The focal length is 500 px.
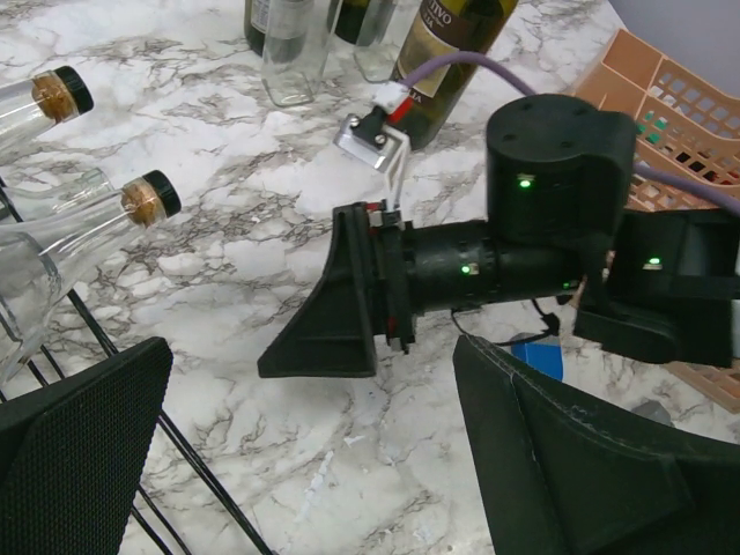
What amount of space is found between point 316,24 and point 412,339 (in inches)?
14.54

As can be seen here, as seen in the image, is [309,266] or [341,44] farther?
[341,44]

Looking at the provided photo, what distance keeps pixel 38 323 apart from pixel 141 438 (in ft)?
0.606

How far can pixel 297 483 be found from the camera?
0.396m

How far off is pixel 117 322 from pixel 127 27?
34.0cm

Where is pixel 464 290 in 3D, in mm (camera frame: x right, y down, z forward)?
(58, 8, 314)

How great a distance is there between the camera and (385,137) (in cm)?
31.6

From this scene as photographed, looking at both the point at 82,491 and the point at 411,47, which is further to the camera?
the point at 411,47

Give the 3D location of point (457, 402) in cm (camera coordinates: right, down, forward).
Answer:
(7.9, 11.5, 46.5)

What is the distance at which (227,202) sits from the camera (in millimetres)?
478

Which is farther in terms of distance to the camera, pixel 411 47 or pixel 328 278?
pixel 411 47

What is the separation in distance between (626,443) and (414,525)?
38.2 centimetres

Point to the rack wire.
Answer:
(186,456)

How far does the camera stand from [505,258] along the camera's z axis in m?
0.305

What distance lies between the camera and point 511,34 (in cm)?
71.1

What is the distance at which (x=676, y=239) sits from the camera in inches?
11.09

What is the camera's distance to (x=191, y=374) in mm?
405

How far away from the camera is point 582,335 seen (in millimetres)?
298
